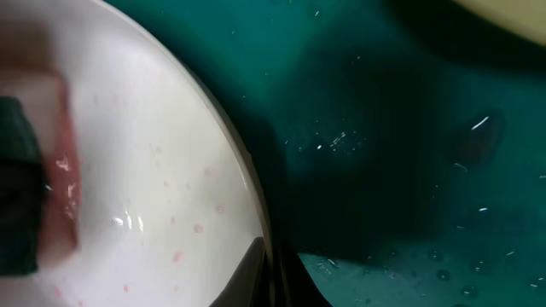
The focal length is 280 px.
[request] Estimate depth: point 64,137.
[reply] 5.1 inches.
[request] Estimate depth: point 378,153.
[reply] 3.4 inches.
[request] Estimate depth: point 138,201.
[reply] 4.9 inches.
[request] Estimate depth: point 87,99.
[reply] 4.8 inches.
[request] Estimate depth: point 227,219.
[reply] 4.3 inches.
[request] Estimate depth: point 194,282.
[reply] 4.8 inches.
